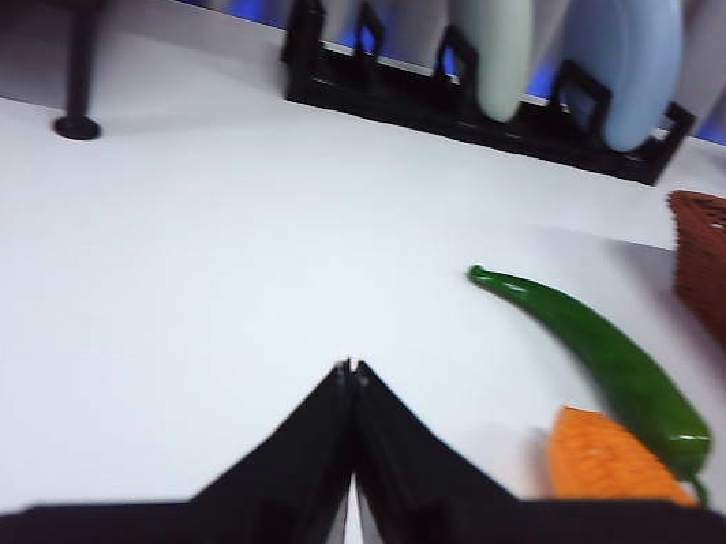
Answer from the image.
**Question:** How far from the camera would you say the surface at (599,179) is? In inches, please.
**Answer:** 25.2 in

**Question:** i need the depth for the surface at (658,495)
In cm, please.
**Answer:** 22.6 cm

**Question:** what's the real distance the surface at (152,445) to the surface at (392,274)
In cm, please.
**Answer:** 18.5 cm

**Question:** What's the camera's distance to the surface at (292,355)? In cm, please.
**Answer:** 29.4 cm

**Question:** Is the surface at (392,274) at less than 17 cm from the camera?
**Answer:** No

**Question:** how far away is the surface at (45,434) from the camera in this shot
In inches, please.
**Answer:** 8.8 in

